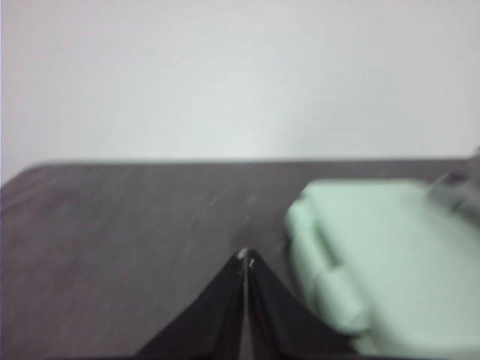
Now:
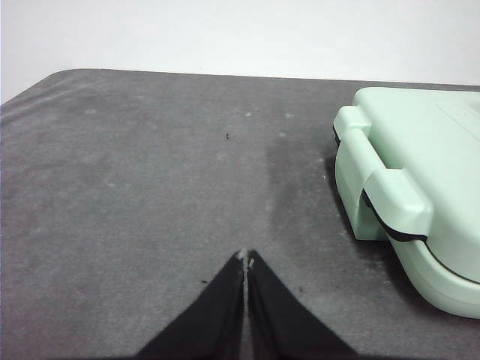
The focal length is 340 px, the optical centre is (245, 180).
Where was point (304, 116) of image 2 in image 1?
[264, 201]
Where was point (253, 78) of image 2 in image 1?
[217, 162]
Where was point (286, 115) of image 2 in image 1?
[248, 200]
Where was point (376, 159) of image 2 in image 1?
[322, 259]
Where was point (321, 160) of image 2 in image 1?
[281, 246]
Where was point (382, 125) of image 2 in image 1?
[326, 224]
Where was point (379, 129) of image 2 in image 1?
[323, 227]
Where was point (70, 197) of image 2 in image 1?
[45, 307]
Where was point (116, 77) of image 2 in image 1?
[87, 168]
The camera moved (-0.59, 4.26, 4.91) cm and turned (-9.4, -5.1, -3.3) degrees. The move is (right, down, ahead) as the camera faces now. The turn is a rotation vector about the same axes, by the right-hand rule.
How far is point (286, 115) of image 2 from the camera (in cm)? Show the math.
Same point in image 1: (248, 200)
Lens distortion: small
Without the rotation = (248, 200) rotated by (9.4, 5.1, 3.3) degrees = (279, 145)
Shift in y = 145 - 115 = 30 px
Pixels from centre = 145 - 180 = -35 px
Depth = (focal length × move down - pixels from centre × move ahead) / shift = (340 × 4.26 - (-35) × 4.91) / 30 = (1448.4 - (-171.85)) / 30 = 1620.25 / 30 = 54.0 cm
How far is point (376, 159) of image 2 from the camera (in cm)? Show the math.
Same point in image 1: (322, 259)
Lens distortion: small
Without the rotation = (322, 259) rotated by (9.4, 5.1, 3.3) degrees = (349, 208)
Shift in y = 208 - 159 = 49 px
Pixels from centre = 208 - 180 = 28 px
Depth = (focal length × move down - pixels from centre × move ahead) / shift = (340 × 4.26 - 28 × 4.91) / 49 = (1448.4 - 137.48) / 49 = 1310.92 / 49 = 26.8 cm
